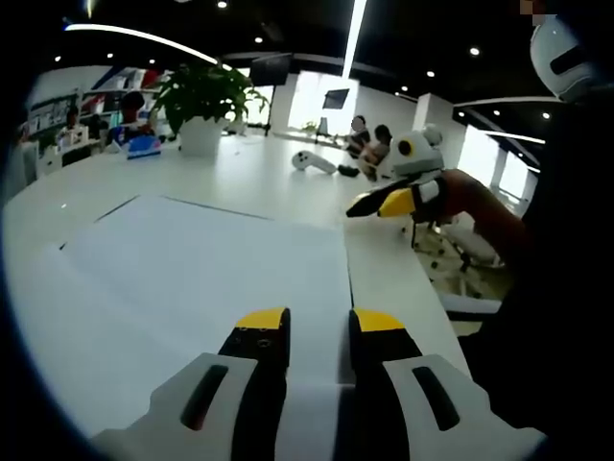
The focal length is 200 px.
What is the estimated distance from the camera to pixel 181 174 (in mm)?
359

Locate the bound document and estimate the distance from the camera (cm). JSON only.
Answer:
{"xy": [201, 279], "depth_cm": 12.9}

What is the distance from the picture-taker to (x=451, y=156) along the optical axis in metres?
4.160

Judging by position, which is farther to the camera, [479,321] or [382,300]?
[479,321]

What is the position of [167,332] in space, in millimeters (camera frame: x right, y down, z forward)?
(-87, 63, 82)

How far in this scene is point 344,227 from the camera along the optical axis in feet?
0.912

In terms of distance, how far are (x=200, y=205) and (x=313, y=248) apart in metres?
0.168

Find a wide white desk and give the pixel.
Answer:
[268, 168]

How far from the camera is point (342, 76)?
413.6 cm

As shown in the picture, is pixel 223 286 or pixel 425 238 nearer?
pixel 223 286

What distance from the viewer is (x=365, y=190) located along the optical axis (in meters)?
0.495

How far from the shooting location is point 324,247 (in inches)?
8.52

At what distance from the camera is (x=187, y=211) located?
0.727ft

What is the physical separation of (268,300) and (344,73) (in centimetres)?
535.2

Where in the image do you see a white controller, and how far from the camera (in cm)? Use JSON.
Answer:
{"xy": [313, 162], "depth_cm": 56.4}

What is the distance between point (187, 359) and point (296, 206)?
25.7cm

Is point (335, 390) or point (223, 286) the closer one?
point (335, 390)

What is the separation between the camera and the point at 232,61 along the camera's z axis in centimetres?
374.8

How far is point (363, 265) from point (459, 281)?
1.832m

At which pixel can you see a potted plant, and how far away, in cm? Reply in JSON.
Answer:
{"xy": [201, 101], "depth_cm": 42.6}

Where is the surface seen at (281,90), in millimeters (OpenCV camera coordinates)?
(-867, -3346, 4241)
